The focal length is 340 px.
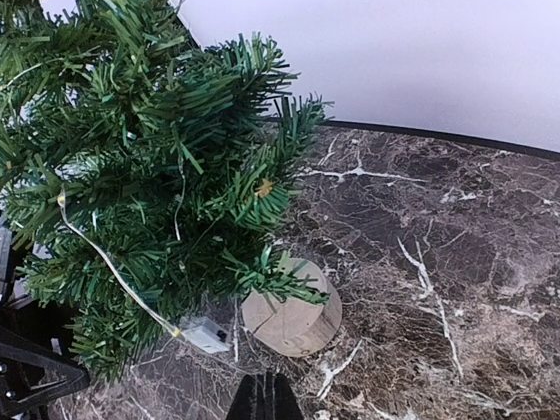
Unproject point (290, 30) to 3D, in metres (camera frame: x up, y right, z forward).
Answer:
(0.279, 0.019, 0.484)

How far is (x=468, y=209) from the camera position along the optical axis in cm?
34.9

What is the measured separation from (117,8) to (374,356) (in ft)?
1.105

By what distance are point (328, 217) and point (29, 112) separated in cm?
36.3

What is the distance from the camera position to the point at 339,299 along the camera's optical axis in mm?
350

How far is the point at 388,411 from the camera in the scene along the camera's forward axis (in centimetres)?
25.8

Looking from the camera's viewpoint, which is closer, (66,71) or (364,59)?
(66,71)

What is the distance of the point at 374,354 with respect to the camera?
11.84 inches

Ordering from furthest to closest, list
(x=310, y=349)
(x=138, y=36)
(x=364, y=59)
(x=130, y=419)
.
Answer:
(x=364, y=59) > (x=130, y=419) > (x=310, y=349) > (x=138, y=36)

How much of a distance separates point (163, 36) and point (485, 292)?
0.332 metres

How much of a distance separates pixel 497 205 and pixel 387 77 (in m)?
0.237

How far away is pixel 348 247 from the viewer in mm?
397

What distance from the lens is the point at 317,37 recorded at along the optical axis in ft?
1.530

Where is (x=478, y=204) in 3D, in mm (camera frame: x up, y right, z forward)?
(7, 226, 346)

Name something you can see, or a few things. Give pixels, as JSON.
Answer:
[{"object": "thin light string", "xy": [117, 273]}]

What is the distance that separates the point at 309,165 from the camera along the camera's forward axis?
52.6cm

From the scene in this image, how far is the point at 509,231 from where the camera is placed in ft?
1.010

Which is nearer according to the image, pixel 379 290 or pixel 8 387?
pixel 8 387
